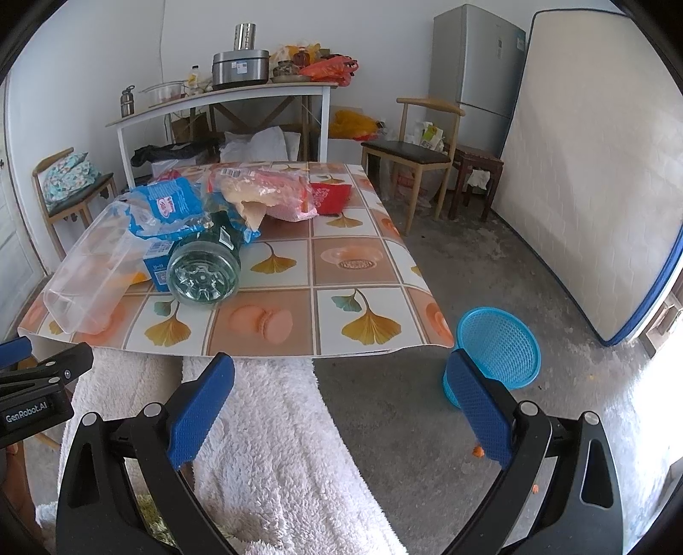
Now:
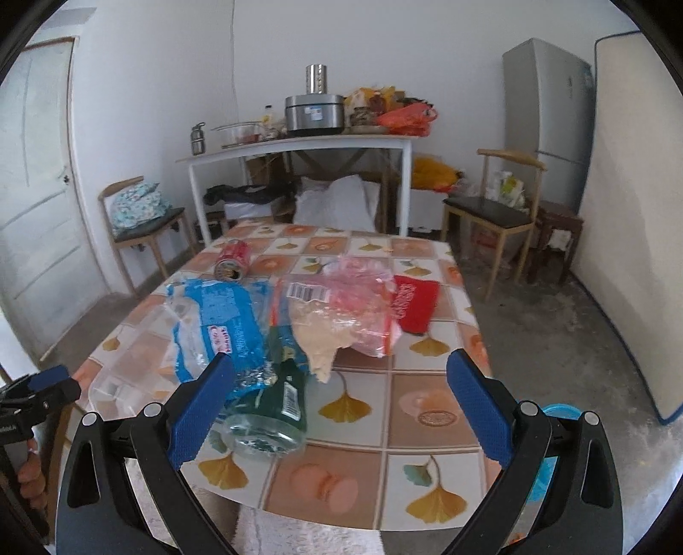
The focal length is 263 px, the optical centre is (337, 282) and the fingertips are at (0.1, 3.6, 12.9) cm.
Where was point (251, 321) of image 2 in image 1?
[191, 192]
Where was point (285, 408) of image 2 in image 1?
[221, 239]
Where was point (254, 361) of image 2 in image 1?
[194, 213]
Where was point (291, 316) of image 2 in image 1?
[223, 187]
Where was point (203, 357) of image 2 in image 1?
[154, 219]
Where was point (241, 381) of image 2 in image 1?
[184, 224]
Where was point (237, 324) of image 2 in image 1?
[180, 194]
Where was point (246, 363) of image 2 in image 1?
[188, 214]
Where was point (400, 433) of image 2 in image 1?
[324, 275]
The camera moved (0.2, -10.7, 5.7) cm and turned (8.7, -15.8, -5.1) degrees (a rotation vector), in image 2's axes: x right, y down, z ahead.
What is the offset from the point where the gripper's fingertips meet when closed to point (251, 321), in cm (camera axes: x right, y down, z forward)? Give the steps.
Same point in image 1: (191, 192)
Lens distortion: too large to triangulate
Estimated depth ≈ 24.1 cm
Right of the camera ≈ -8.3 cm
Down from the camera ≈ 3.7 cm
From the fingertips = (right, down, depth) − fingertips = (-8.3, 3.7, 24.1) − (0.1, 3.6, 12.9) = (-8.4, 0.1, 11.2) cm
Is that point where the fingertips would close? no
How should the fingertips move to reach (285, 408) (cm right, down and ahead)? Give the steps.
Same point in image 1: (221, 239)
Lens distortion: too large to triangulate
Estimated depth ≈ 18.3 cm
Right of the camera ≈ -4.0 cm
Down from the camera ≈ 9.7 cm
From the fingertips = (right, down, depth) − fingertips = (-4.0, 9.7, 18.3) − (0.1, 3.6, 12.9) = (-4.1, 6.1, 5.4) cm
Is that point where the fingertips would close? no
